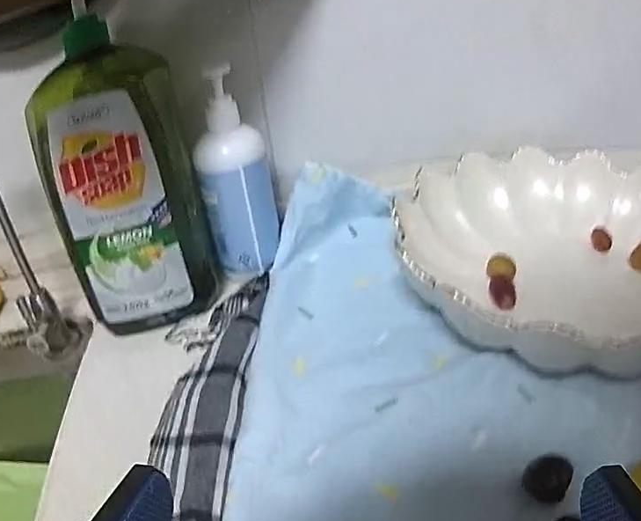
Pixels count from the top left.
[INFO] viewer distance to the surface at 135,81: 34.0 centimetres
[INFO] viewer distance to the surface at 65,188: 35.5 centimetres
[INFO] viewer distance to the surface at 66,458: 32.3 centimetres
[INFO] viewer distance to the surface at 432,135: 48.6 centimetres
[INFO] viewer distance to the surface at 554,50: 44.5 centimetres
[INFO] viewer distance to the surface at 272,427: 31.8 centimetres
